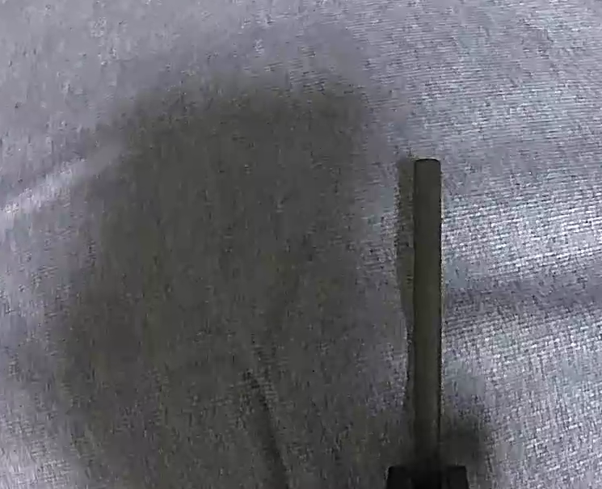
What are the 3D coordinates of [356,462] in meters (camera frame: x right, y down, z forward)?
(0.014, 0.058, 0.123)

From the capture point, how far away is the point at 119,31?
0.580 feet

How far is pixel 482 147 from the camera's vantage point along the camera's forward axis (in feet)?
0.452

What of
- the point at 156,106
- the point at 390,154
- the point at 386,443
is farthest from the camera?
the point at 156,106

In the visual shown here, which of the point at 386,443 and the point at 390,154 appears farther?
the point at 390,154

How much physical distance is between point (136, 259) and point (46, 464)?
0.074 meters

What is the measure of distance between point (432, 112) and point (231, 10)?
85 mm

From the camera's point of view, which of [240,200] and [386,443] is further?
[240,200]

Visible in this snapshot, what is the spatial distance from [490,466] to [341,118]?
109mm

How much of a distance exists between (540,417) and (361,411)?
0.159 feet

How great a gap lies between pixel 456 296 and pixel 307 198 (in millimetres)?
51

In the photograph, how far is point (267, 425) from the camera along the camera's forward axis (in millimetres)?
131

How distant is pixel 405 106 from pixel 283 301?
69 millimetres

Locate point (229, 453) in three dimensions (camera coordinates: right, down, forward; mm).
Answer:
(-22, 57, 131)

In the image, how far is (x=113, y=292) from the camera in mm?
149

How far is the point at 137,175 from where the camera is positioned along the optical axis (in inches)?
6.18

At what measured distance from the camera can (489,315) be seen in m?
0.122

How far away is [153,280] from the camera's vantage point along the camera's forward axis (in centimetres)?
14.7

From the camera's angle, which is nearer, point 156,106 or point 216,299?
point 216,299

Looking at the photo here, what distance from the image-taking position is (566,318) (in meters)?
0.119

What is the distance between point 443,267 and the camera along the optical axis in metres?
0.128

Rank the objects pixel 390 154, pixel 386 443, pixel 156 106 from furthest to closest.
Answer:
pixel 156 106 → pixel 390 154 → pixel 386 443

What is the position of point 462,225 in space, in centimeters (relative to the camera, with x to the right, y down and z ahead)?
(4.4, -0.6, 13.1)
